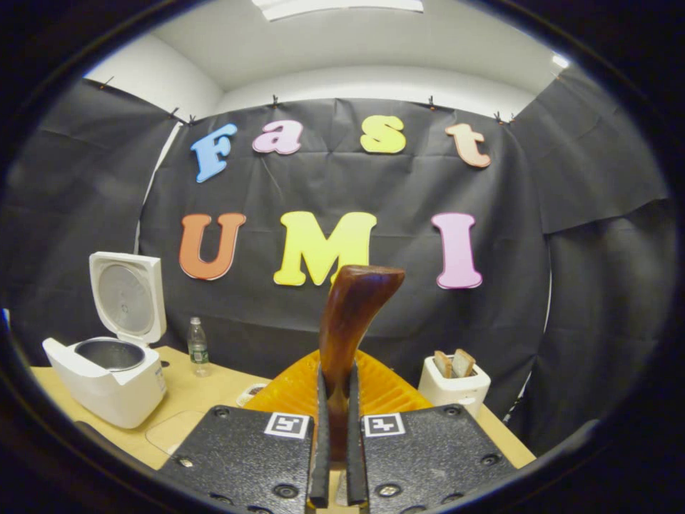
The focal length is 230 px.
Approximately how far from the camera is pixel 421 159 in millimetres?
820

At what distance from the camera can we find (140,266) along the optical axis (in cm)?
35.6

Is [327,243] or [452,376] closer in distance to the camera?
[452,376]

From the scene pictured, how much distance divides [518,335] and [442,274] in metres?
0.46

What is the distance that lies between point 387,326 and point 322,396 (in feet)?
2.18

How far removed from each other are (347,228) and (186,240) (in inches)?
26.30

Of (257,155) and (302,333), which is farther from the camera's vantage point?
(257,155)

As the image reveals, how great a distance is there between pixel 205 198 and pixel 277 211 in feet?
1.19

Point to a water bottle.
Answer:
(199, 348)

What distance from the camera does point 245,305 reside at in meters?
0.75

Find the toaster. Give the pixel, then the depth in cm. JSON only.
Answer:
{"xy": [453, 385], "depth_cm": 34.5}

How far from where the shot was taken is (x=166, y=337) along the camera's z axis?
73.1 centimetres

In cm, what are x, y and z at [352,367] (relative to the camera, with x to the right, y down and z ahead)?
(0.6, 6.6, 10.9)

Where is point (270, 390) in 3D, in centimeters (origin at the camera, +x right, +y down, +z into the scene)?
(-3.4, 7.1, 8.8)

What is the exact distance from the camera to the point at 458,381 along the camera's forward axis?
35.3 cm

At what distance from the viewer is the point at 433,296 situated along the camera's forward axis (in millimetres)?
710

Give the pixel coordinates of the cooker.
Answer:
(113, 378)

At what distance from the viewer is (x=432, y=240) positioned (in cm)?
74.6

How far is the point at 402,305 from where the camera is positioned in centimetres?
71.4

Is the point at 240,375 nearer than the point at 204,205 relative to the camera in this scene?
Yes
